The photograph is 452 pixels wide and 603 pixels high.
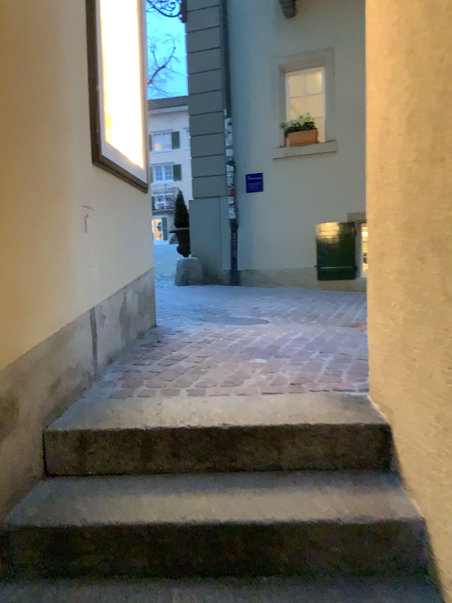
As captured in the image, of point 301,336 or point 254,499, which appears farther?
point 301,336

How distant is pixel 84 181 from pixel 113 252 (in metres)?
0.56

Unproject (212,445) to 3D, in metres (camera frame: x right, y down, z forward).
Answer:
(-0.05, 0.55, 1.82)

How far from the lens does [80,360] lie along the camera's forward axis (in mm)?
2240

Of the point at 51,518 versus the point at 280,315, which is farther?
the point at 280,315

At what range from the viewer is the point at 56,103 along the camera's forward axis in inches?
79.7

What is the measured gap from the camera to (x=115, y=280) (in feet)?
9.39

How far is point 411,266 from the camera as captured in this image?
4.76ft

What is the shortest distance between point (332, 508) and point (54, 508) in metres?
0.86

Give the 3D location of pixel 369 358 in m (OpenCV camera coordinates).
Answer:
(0.57, 0.25, 1.97)

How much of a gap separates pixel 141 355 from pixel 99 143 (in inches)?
45.6

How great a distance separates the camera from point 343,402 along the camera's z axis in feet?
6.46

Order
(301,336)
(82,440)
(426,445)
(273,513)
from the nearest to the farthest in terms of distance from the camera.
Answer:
(426,445) → (273,513) → (82,440) → (301,336)

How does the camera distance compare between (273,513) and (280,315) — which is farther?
(280,315)

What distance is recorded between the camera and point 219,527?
1498 mm

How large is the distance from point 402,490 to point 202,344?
168 cm

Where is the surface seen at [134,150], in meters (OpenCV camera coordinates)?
(-0.62, -0.99, 3.43)

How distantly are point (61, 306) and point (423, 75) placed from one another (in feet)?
5.04

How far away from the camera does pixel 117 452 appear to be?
1.84 meters

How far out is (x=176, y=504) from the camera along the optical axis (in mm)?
1566

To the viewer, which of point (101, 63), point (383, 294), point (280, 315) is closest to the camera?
point (383, 294)

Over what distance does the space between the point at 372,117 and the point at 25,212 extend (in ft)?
4.17

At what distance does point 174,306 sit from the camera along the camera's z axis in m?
4.67
